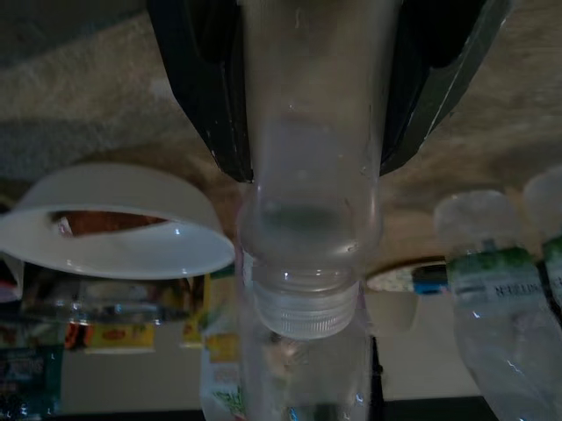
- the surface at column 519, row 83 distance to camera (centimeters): 17.0
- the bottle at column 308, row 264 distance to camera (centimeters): 8.1
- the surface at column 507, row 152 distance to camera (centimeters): 23.3
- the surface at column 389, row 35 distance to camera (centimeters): 7.0
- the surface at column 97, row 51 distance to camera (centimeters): 14.3
